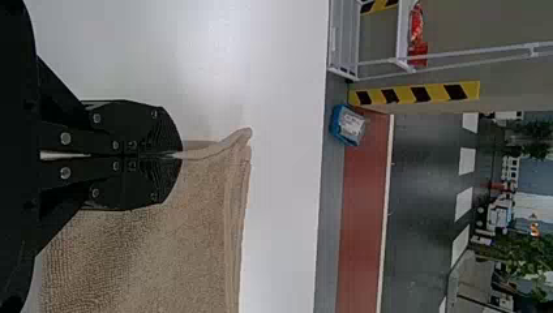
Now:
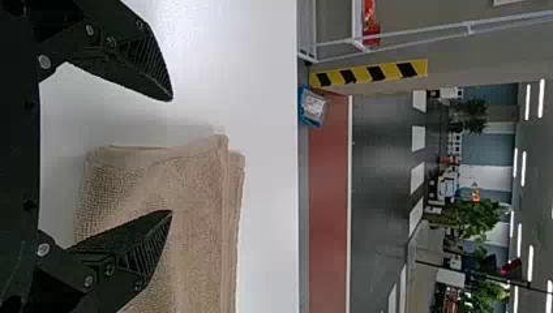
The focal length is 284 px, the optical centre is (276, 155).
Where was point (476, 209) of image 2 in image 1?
[534, 244]
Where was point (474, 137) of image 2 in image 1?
[534, 163]
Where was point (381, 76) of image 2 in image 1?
[426, 97]
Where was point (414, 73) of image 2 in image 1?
[463, 96]
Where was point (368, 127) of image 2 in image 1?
[410, 147]
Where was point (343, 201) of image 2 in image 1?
[378, 224]
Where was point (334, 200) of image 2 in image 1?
[368, 222]
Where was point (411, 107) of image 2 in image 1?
[460, 128]
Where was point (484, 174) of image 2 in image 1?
[546, 204]
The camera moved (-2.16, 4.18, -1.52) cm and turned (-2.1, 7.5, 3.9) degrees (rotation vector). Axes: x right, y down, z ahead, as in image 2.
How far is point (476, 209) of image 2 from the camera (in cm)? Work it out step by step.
In image 1: (534, 244)
Lens distortion: small
With the camera's turn undone = (534, 244) rotated by (2.1, -7.5, -3.9) degrees = (476, 210)
Parallax in y = 210 − 209 = 1 px, too small to triangulate
Depth ≈ 775.7 cm
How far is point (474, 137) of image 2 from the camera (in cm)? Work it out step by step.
In image 1: (534, 163)
Lens distortion: small
With the camera's turn undone = (534, 163) rotated by (2.1, -7.5, -3.9) degrees = (473, 138)
Parallax in x = 473 − 474 = -1 px, too small to triangulate
Depth ≈ 1289.4 cm
